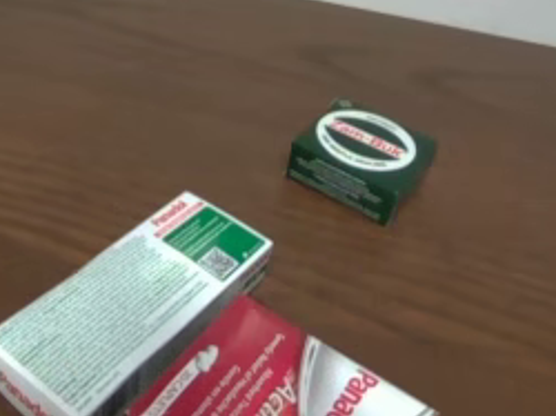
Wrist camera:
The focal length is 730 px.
I need the width of the dark green box located at column 361, row 159. (Unit: meters) No need to be exact.
approx. 0.06 m
